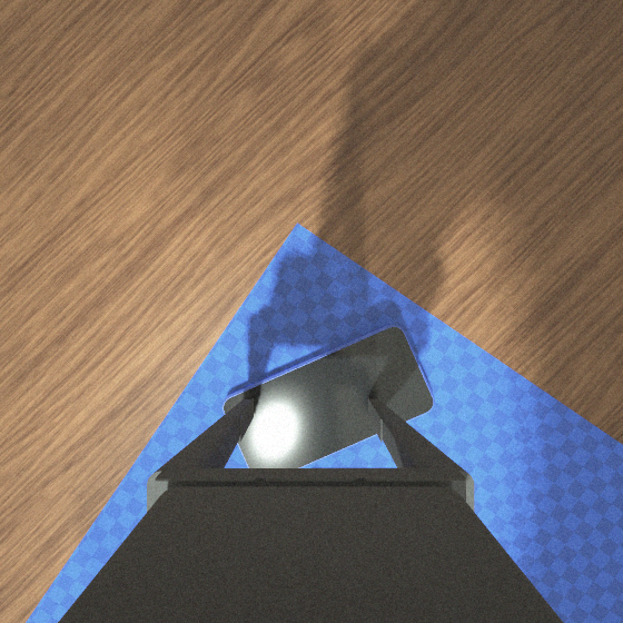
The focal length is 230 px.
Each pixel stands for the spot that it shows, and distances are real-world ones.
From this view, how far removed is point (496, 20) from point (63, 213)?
349 millimetres

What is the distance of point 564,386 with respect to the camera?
0.17 meters

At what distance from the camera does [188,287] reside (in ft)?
0.55

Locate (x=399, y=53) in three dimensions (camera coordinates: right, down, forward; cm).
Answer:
(6.5, -18.9, 16.7)

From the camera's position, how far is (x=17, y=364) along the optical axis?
17.0cm

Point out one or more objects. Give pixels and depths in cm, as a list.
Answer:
- phone (330, 399): 16.0 cm

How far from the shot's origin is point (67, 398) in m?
0.17

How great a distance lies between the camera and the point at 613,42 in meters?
0.17

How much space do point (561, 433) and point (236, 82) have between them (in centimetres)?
35.2

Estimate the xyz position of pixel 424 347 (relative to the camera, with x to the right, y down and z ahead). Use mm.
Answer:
(83, 27, 168)

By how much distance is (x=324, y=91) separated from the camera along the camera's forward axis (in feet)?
0.55

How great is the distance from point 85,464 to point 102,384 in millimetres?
61

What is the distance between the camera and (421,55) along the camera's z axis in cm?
16.7

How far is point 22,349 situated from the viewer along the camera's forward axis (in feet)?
0.56

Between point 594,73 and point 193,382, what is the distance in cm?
37.2
